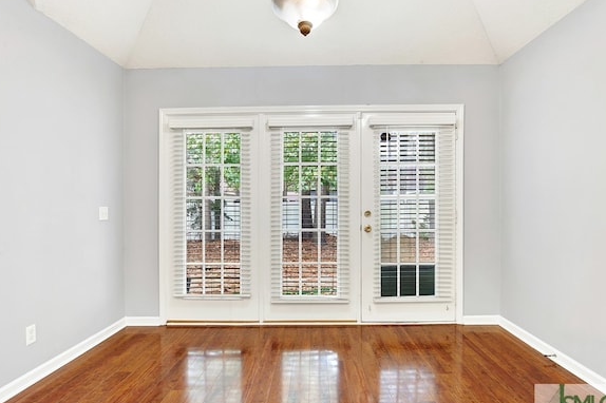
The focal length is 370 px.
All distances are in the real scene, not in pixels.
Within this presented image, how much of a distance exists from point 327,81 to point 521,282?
240cm

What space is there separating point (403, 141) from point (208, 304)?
236cm

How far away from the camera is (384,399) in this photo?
6.97 ft

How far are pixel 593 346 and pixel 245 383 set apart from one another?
217 cm

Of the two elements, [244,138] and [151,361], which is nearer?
[151,361]

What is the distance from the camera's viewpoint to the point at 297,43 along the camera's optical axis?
3.26m

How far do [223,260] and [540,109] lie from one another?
9.51 ft

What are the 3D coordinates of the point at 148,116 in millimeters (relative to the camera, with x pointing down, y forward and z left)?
(-790, 3498, 1439)

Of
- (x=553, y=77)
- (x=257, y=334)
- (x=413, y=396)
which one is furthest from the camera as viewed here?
(x=257, y=334)

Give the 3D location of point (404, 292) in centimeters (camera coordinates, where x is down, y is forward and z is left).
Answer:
(85, 345, -94)

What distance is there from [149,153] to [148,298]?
1349mm

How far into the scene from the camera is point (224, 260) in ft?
11.4

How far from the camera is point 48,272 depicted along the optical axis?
8.25 feet

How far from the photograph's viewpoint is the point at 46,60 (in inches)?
99.4

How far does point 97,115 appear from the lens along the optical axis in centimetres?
310

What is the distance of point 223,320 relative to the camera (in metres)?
3.48

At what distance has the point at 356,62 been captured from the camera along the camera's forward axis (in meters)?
3.41

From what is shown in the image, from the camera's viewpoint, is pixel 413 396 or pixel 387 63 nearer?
pixel 413 396

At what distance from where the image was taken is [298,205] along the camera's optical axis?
348cm

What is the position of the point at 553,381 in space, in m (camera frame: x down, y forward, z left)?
(1.14, 2.34, -1.58)

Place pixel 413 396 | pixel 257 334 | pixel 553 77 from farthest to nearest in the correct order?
pixel 257 334 → pixel 553 77 → pixel 413 396

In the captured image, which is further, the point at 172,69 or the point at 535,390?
the point at 172,69

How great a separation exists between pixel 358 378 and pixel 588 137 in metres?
2.09
